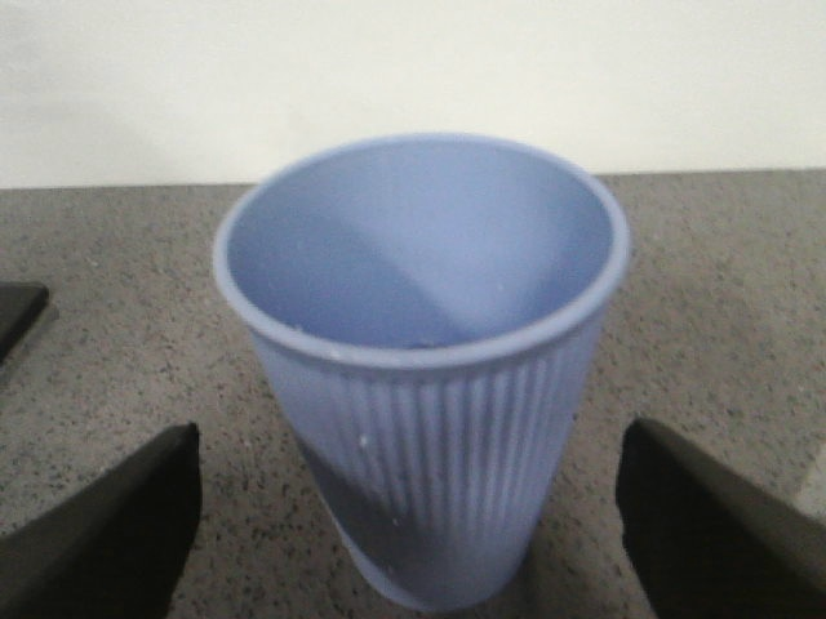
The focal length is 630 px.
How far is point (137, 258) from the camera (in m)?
0.322
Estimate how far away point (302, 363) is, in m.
0.106
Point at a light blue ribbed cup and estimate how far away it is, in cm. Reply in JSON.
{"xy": [420, 283], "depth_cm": 17.9}
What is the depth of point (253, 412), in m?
0.236
